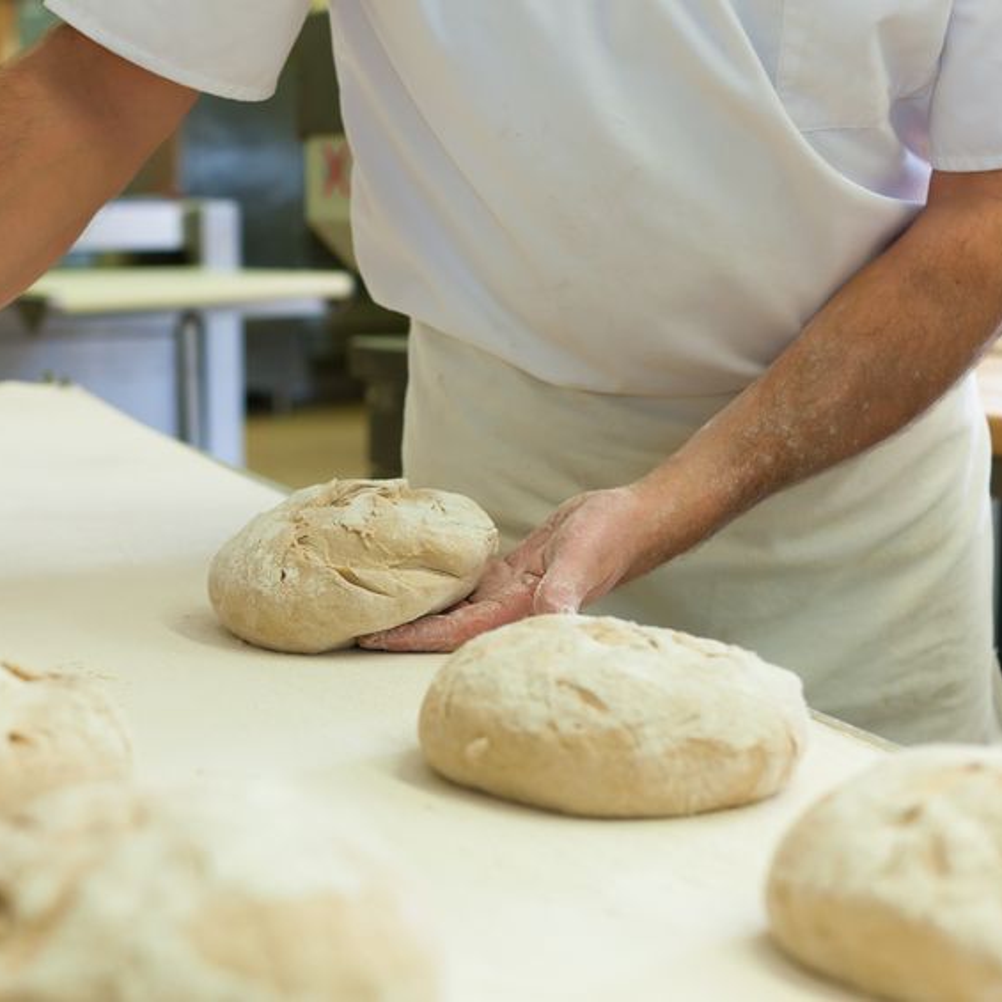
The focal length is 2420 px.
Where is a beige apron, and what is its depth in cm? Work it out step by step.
Location: (775, 564)
Opposite edges: (408, 389), (988, 634)
Apparent size = sqrt((988 - 408)^2 + (634 - 389)^2) = 630 px
Physical size: about 49.8 cm
Distance = focal length * physical size / apparent size = 2420 * 49.8 / 630 = 191.3 cm
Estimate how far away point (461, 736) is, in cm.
134.6
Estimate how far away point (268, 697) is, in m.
1.500
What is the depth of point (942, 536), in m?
1.932
